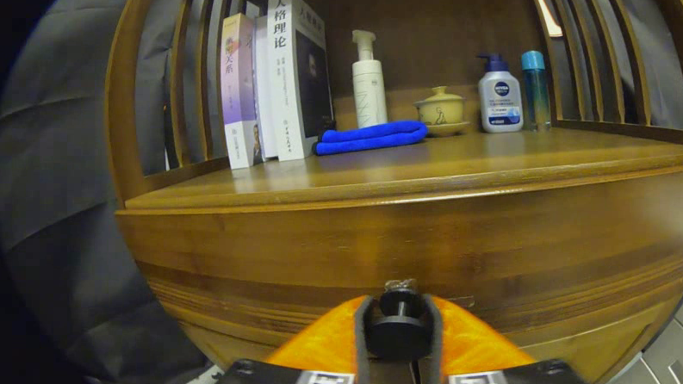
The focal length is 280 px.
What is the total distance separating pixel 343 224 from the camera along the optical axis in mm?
150

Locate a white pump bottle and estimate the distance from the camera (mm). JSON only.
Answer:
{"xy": [369, 81], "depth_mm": 363}

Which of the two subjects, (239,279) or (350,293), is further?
(239,279)

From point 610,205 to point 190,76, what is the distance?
469 mm

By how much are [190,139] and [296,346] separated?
0.333 metres

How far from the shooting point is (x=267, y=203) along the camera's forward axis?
164 mm

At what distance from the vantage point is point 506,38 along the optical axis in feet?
1.226

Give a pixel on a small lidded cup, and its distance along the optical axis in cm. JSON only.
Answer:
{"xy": [439, 108], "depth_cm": 35.8}

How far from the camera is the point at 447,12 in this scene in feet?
1.271

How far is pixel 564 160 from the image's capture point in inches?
5.00

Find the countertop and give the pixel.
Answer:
[449,164]

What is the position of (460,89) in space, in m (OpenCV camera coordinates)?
(0.197, -0.204, 0.425)

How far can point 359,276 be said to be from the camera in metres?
0.156

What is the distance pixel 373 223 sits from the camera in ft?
0.477

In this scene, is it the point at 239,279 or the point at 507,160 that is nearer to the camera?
the point at 507,160

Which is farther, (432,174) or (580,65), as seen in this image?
(580,65)

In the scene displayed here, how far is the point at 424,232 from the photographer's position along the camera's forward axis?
139 mm

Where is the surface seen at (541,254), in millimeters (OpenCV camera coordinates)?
(108, 41, 124)

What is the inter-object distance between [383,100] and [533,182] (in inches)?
11.77

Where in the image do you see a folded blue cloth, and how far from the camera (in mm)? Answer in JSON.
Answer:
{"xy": [369, 137], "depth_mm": 330}

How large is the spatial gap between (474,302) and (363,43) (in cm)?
39.4

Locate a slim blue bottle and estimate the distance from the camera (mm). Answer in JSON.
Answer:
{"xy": [534, 88], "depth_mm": 317}
